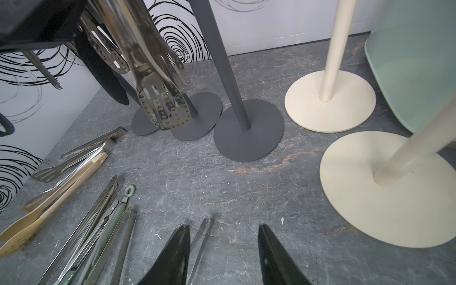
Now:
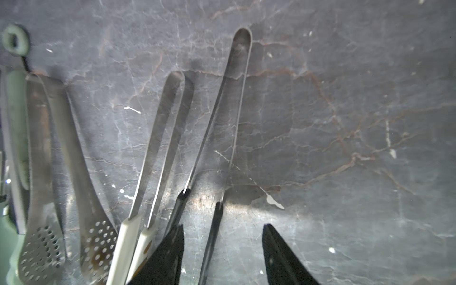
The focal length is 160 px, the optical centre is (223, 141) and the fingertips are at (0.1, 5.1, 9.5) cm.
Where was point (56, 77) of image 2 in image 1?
[135, 210]
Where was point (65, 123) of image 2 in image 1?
[127, 234]
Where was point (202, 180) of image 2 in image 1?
out of view
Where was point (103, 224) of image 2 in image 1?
out of view
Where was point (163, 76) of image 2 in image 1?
[177, 223]
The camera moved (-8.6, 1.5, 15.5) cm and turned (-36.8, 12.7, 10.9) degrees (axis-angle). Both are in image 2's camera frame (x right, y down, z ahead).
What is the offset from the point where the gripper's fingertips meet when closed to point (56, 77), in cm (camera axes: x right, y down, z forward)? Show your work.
Match in image 1: (135, 210)
Lens distortion: small, but non-square pixels can throw off triangulation
Depth: about 14.3 cm
Right of the camera: about -15.0 cm
Down from the camera: about -5.4 cm
From the fingertips = (right, down, depth) - fingertips = (-15.0, -5.4, 14.3) - (0.1, 5.1, 9.5) = (-15.1, -10.5, 4.8) cm
Between the fingers? no
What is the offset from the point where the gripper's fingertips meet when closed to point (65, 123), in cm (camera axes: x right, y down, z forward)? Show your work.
Match in image 1: (127, 234)
Lens distortion: small, but non-square pixels can throw off triangulation
Depth: about 13.9 cm
Right of the camera = (x - centre x) * depth / focal length = (65 - 223) * 13.9 / 160 = -13.7 cm
Down from the camera = (y - centre y) * depth / focal length = (123 - 141) * 13.9 / 160 = -1.6 cm
From the fingertips = (right, down, depth) - fingertips = (-13.7, -1.6, 13.9) - (0.1, 5.1, 9.5) = (-13.8, -6.7, 4.4) cm
Between the fingers? no
